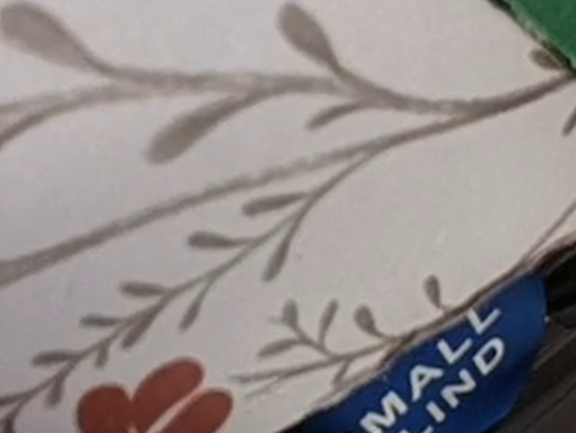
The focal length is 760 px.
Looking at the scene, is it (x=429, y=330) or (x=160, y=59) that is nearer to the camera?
(x=160, y=59)

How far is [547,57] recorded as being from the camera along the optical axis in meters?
0.068

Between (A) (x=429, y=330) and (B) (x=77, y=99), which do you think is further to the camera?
(A) (x=429, y=330)

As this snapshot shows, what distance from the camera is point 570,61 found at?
66 millimetres

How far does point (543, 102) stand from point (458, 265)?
0.059 ft

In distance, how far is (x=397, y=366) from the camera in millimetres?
96

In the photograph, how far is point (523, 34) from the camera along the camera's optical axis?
0.065 m

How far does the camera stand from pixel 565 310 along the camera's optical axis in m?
0.112

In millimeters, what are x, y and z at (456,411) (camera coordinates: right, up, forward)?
(23, -28, 104)

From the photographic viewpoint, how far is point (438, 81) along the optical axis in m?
0.061

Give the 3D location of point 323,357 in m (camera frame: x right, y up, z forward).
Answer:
(0.003, -0.012, 0.067)

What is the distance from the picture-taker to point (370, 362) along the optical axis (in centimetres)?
7.1

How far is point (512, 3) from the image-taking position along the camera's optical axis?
0.059 metres

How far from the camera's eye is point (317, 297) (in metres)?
0.063

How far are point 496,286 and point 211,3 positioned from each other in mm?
46

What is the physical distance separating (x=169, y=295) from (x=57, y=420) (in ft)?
0.041

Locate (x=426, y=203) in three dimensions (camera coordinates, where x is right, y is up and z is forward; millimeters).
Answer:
(12, 1, 66)
